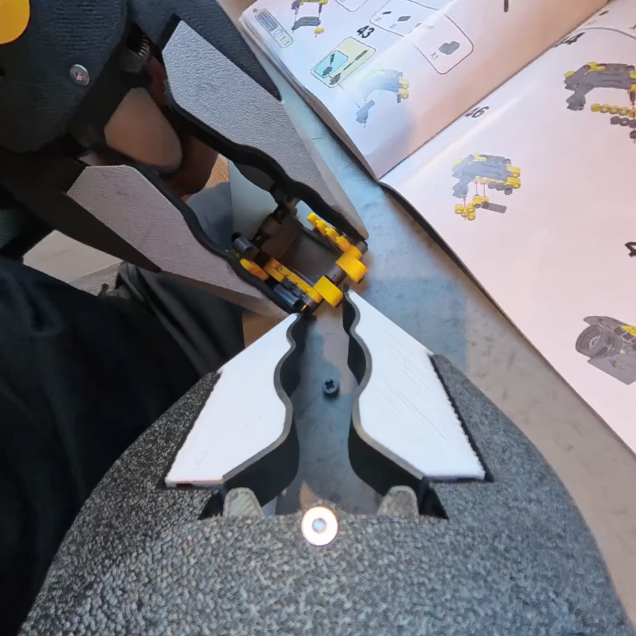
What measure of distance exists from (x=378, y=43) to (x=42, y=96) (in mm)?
156

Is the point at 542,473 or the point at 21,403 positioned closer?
the point at 542,473

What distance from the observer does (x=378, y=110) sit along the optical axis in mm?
159

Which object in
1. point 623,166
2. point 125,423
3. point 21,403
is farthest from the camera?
point 125,423

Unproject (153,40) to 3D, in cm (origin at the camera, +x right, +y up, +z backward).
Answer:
(-5.6, 9.5, -11.0)

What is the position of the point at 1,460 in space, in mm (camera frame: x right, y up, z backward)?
(-146, -66, -141)

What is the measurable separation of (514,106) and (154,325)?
0.289m

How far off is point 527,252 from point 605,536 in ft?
0.342

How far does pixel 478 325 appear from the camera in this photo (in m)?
0.130

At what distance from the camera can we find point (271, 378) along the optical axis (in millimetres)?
88

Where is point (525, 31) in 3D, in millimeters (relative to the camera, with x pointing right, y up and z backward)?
(96, 132, -146)

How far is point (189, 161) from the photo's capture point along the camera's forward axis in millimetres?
165

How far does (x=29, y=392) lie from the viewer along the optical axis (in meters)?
0.161

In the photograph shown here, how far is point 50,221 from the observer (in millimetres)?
118

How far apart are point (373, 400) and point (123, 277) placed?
14.24 inches

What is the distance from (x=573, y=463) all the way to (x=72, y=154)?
21.9 cm

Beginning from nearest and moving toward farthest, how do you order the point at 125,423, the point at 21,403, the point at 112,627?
the point at 112,627 → the point at 21,403 → the point at 125,423

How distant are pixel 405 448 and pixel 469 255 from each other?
9.5 cm

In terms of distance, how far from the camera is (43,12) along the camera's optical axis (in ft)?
0.332

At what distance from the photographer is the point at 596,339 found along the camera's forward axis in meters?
0.114

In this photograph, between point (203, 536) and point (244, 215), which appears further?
point (244, 215)

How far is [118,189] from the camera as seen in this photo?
0.390 feet
